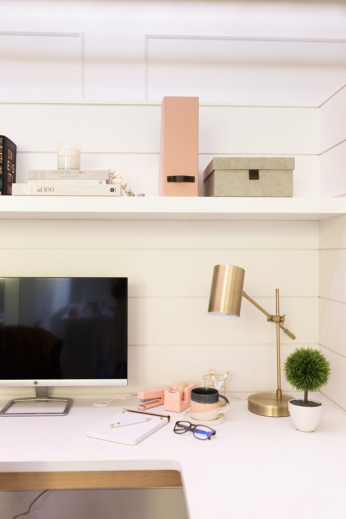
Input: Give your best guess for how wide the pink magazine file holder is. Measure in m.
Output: 0.12
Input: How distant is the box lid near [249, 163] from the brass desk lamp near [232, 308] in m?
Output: 0.45
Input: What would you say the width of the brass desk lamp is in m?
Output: 0.24
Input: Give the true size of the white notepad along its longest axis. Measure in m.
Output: 0.23
